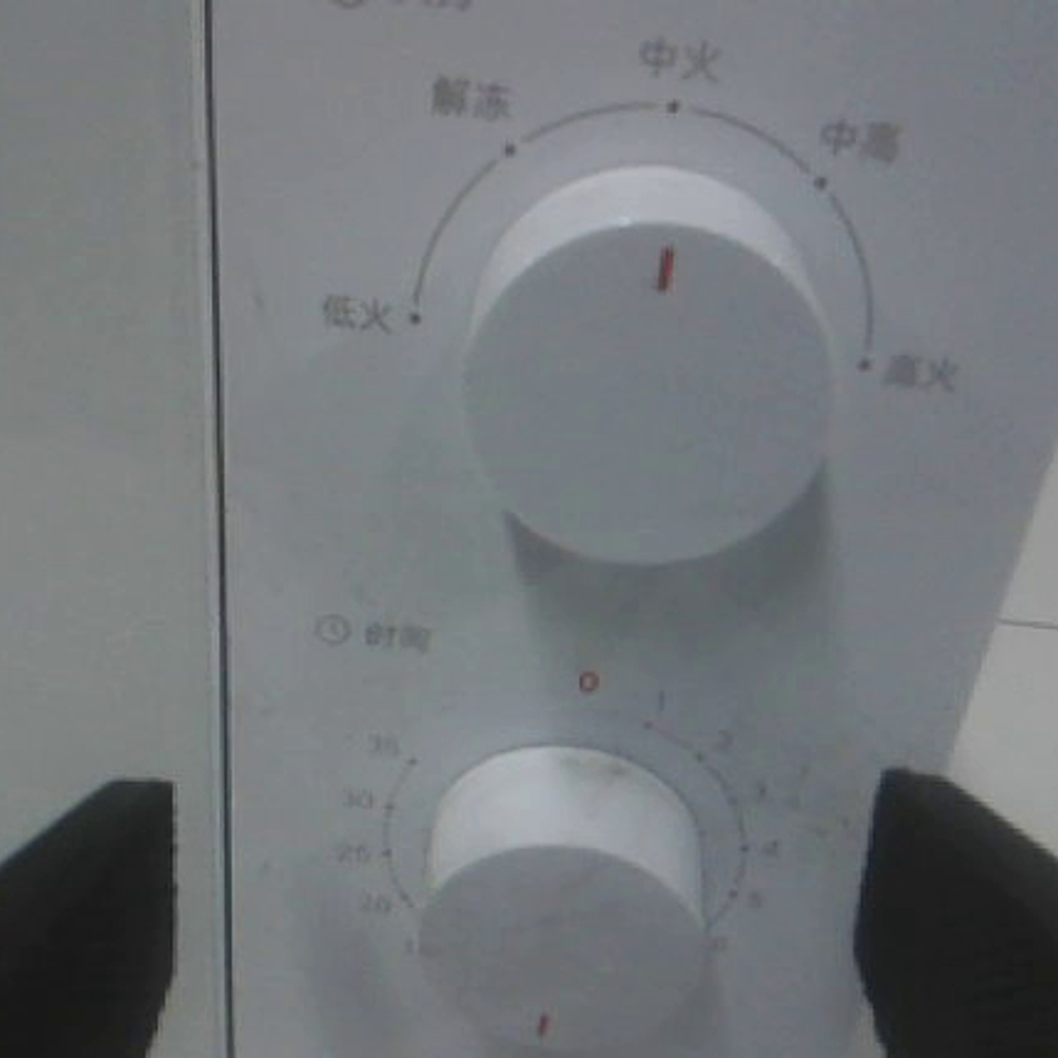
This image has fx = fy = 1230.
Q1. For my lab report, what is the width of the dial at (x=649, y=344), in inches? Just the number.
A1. 1.4

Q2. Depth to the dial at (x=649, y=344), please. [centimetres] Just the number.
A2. 11.5

